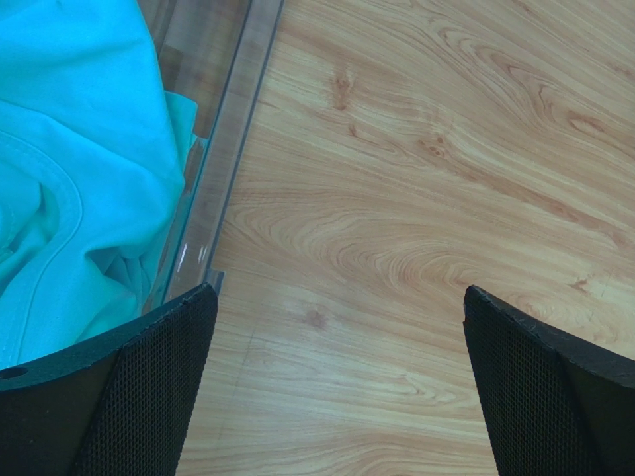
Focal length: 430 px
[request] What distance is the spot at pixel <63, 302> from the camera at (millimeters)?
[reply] ~170 millimeters.
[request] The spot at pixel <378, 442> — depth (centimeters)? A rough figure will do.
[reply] ~31 centimeters.
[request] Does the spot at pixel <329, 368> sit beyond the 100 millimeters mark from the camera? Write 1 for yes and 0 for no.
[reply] 1
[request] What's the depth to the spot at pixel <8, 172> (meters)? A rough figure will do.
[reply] ~0.21 meters.
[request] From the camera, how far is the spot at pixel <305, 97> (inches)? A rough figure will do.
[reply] ~12 inches.
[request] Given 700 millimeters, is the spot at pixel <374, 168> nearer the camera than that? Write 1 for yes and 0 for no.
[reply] 1
